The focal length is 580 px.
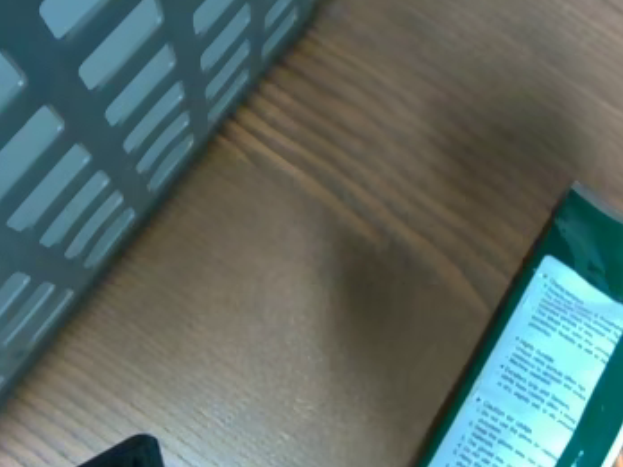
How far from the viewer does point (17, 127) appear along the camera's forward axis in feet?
0.447

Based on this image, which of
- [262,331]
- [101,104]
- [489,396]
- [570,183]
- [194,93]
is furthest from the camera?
[570,183]

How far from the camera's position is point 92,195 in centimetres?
19.1

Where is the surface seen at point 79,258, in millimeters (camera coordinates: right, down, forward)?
(-78, 9, 216)

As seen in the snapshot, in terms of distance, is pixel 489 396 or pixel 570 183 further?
pixel 570 183

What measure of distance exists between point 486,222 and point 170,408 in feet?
0.568

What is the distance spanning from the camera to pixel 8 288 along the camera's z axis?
0.178 meters

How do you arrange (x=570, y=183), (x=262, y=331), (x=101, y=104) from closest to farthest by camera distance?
(x=101, y=104), (x=262, y=331), (x=570, y=183)

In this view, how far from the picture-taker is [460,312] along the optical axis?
27.6cm

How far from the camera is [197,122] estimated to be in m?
0.234

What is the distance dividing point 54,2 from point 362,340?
0.191m

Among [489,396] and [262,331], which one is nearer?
[489,396]

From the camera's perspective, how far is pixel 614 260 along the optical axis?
27.6 cm

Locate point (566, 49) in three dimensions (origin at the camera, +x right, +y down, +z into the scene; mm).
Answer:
(145, -106, 317)

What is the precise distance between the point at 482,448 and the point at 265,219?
147mm

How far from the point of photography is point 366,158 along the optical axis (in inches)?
11.74

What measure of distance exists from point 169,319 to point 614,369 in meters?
0.209

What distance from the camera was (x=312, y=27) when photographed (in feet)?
1.045

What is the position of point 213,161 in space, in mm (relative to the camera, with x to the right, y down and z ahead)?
(-46, -34, 297)

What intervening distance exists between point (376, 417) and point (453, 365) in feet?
0.144

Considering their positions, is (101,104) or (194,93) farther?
(194,93)

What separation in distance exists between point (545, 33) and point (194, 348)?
253 millimetres

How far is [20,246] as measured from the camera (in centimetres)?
17.0
